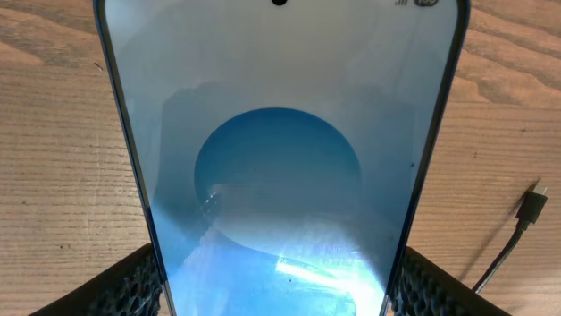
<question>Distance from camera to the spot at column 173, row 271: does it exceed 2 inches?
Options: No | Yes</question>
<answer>Yes</answer>
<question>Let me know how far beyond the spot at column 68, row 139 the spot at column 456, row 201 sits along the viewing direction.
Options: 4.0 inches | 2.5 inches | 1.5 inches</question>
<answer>2.5 inches</answer>
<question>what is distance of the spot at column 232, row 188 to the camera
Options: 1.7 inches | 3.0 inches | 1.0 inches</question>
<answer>3.0 inches</answer>
